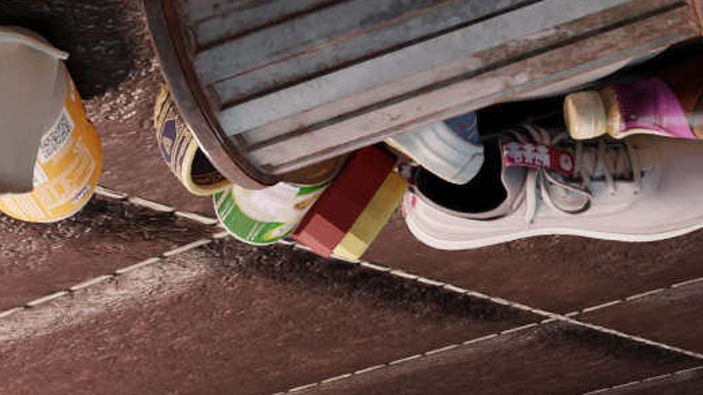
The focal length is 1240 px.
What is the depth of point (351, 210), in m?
0.854
